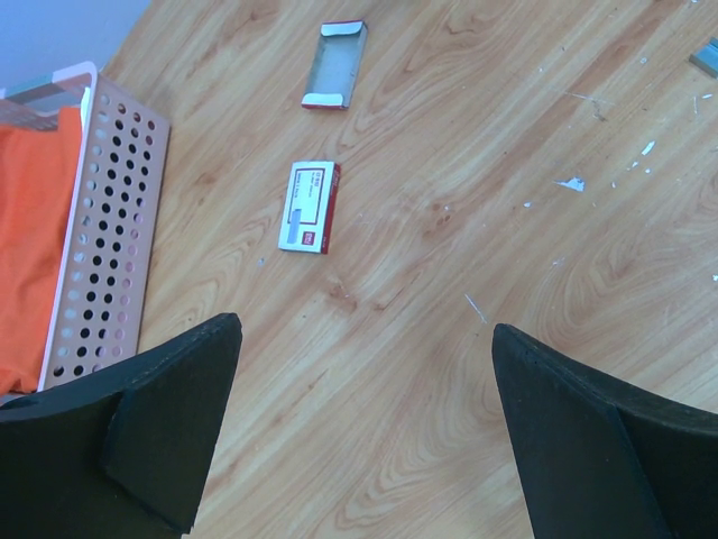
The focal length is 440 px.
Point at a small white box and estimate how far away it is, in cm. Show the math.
Pixel: (305, 230)
Endpoints: (302, 251), (316, 162)
Apparent size = √((316 − 302)² + (251 − 162)²) = 90 px
Physical size ≈ 6.8 cm
Distance from the camera = focal length × physical size ÷ apparent size = 440 × 6.8 ÷ 90 = 33.2 cm
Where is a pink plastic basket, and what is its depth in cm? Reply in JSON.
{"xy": [93, 334], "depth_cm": 35.7}
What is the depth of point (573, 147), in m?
0.263
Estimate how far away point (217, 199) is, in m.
0.388
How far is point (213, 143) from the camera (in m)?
0.401
